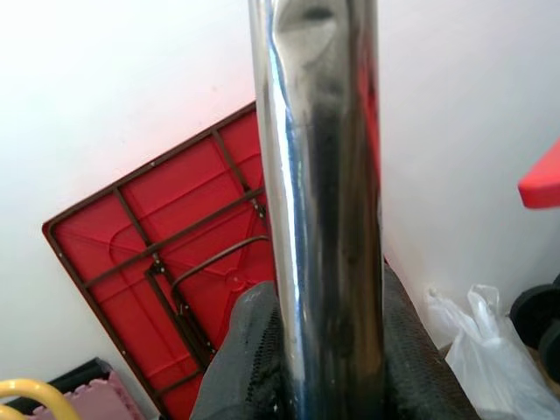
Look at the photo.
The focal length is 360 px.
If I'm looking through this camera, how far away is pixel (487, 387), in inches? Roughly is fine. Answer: 35 in
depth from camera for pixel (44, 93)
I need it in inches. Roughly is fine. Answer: 40 in
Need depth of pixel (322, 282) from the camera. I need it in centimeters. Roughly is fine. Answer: 6 cm
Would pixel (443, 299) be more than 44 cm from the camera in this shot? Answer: yes
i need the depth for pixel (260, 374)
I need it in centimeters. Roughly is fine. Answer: 6 cm
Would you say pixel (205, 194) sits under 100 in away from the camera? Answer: yes
